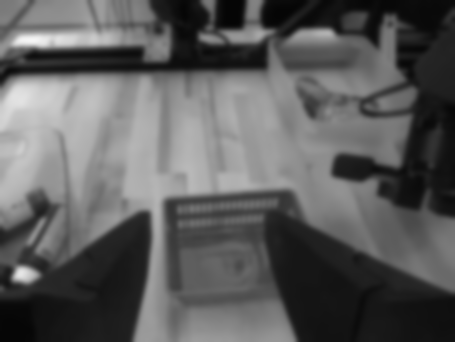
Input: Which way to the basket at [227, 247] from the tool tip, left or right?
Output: Right
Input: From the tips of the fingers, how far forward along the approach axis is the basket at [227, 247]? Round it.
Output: Approx. 23 cm
